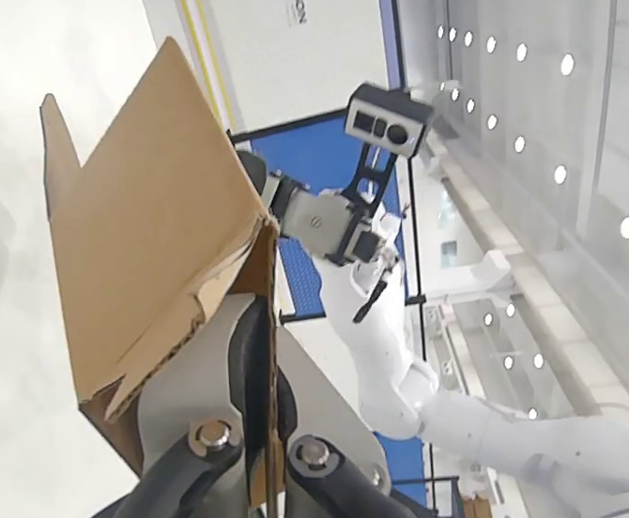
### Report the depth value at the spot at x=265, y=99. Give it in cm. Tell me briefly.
From where the picture was taken, the spot at x=265, y=99 is about 305 centimeters away.

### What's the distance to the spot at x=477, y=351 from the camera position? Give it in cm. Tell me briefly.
Looking through the camera, the spot at x=477, y=351 is about 620 centimeters away.

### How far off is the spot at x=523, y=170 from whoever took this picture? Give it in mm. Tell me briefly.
The z-distance from the camera to the spot at x=523, y=170 is 6442 millimeters.

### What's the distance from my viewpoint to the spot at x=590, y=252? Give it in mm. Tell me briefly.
In camera coordinates, the spot at x=590, y=252 has a depth of 5406 millimeters.

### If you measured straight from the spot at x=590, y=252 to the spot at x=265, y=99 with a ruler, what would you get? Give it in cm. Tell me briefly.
Between the spot at x=590, y=252 and the spot at x=265, y=99, the distance is 429 centimeters.

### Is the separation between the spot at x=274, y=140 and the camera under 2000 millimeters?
No.

